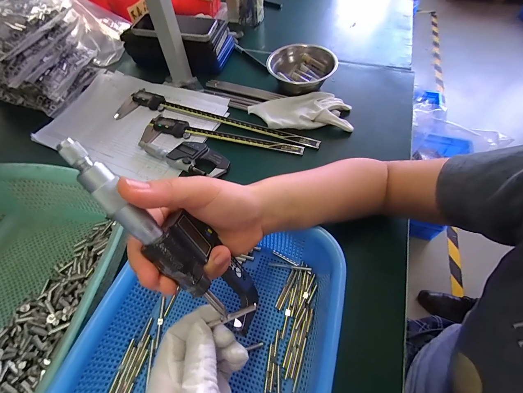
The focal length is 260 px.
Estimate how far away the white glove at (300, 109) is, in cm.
47.1
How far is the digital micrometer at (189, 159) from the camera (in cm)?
42.9
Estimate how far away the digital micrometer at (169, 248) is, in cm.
18.3
